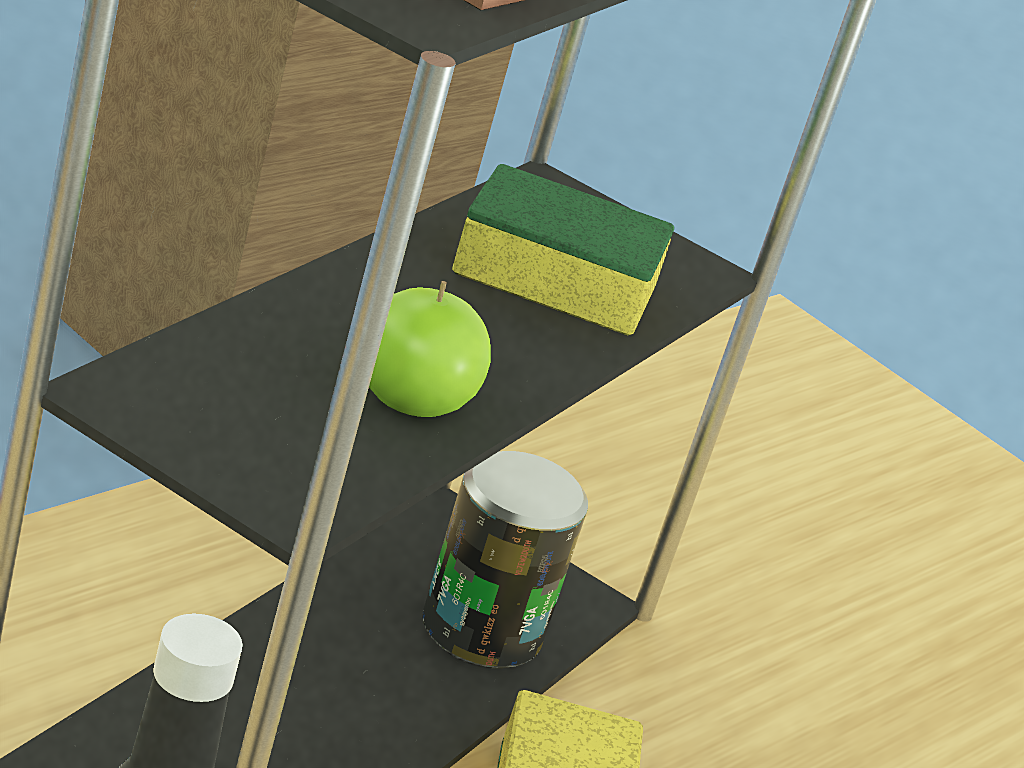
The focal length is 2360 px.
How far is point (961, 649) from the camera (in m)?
1.537
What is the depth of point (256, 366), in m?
1.135
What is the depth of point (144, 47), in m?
2.507
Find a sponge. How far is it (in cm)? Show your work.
Location: (563, 248)
Opposite edges: (467, 215), (656, 281)
Size in the image = sqrt((656 - 467)**2 + (281 - 215)**2) = 200 px
True size ~ 10.5 cm
Distance from the camera = focal length * true size / size in the image = 2360 * 10.5 / 200 = 123.9 cm
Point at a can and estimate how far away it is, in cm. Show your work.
Location: (504, 559)
Opposite edges: (468, 662), (537, 456)
Size in the image = sqrt((537 - 468)**2 + (662 - 456)**2) = 217 px
True size ~ 12.6 cm
Distance from the camera = focal length * true size / size in the image = 2360 * 12.6 / 217 = 137.0 cm
